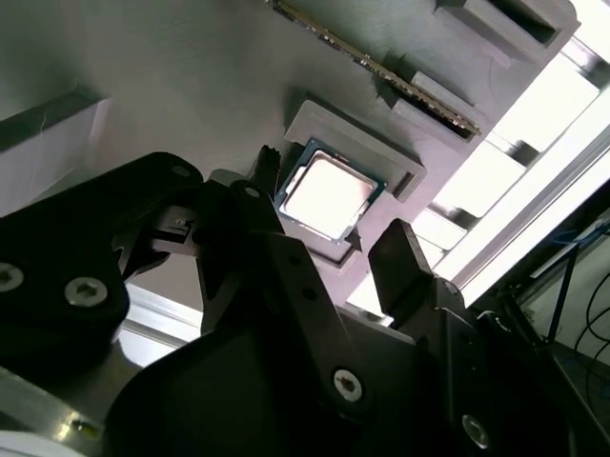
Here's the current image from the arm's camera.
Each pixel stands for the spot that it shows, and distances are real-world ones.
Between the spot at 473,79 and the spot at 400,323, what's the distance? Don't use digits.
Ninety-seven millimetres.
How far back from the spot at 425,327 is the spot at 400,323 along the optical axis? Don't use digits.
Twenty-one millimetres.
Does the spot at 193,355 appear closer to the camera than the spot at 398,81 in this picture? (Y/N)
Y.
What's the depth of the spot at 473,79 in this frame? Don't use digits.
One hundred forty-five millimetres.
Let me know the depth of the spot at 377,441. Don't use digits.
Sixty-four millimetres.
